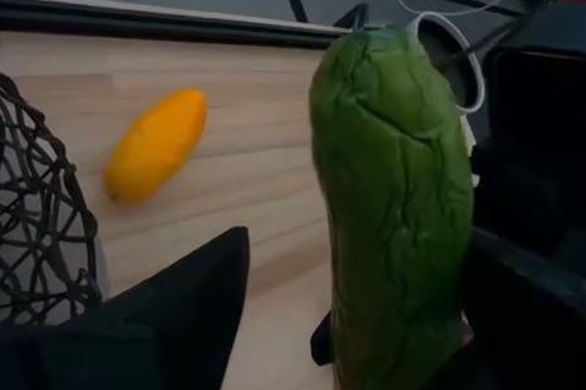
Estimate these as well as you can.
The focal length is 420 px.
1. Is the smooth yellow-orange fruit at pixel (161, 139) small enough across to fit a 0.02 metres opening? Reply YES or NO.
NO
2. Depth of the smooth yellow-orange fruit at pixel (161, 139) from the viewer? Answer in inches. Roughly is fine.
13 inches
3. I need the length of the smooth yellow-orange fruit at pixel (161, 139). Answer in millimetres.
113 millimetres
